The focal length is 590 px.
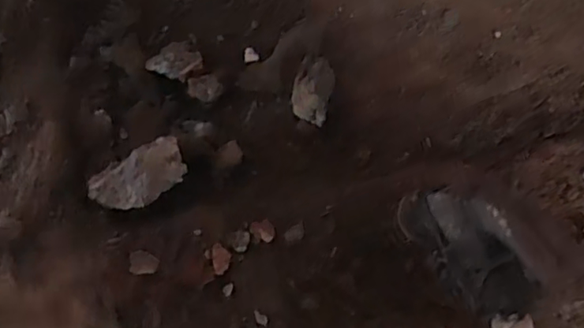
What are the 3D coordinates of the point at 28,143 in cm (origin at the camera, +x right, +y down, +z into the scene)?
(-20.9, -1.6, 47.1)

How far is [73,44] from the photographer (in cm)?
50.8

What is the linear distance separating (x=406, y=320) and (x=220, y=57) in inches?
10.74

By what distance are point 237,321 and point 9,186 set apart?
20.6 centimetres

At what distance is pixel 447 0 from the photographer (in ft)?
1.768

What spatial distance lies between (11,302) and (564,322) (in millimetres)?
361

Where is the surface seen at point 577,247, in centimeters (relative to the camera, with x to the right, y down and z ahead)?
(20.4, 5.9, 42.3)

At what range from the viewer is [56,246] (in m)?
0.433

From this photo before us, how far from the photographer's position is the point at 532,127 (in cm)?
49.0

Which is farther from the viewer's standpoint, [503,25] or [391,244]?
[503,25]

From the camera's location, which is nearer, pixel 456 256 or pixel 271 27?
pixel 456 256

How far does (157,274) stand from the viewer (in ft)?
1.387

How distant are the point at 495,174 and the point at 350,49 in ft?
0.536

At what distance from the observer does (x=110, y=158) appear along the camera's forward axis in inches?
19.10

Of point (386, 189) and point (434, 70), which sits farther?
point (434, 70)

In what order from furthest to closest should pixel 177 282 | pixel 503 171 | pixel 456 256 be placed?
pixel 503 171, pixel 177 282, pixel 456 256

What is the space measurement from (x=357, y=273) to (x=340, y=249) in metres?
0.021

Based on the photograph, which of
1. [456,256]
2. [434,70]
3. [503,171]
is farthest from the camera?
[434,70]

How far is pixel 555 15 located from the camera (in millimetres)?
528

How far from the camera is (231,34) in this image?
0.535 m

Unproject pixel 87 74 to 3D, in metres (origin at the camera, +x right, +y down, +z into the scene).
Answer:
(-0.173, -0.076, 0.503)

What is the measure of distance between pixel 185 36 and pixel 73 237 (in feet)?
0.670

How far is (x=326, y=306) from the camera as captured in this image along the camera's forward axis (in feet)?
1.402
